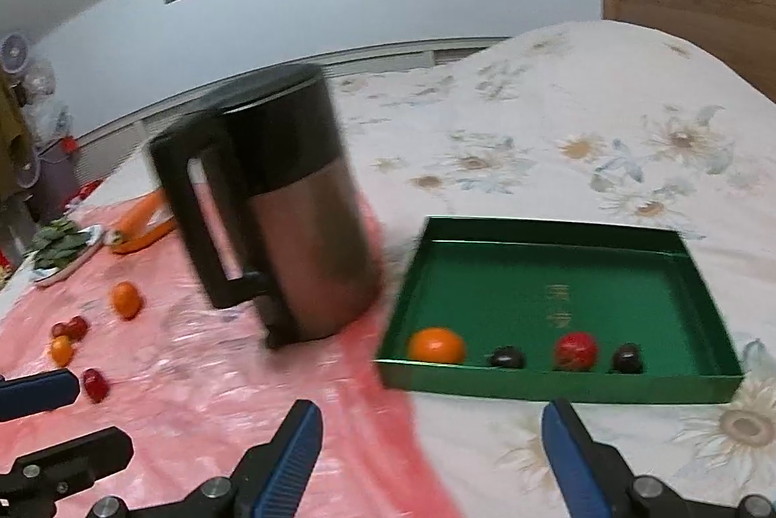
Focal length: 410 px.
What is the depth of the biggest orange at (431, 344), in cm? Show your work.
Real size: about 4.4 cm
Opposite edges: (408, 343), (464, 347)
Apparent size = sqrt((464 - 408)^2 + (347 - 343)^2) = 56 px
Distance from the camera = focal length * real size / apparent size = 410 * 4.4 / 56 = 32.2 cm
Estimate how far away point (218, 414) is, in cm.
29.1
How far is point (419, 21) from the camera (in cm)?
168.4
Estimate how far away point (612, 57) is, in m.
0.73
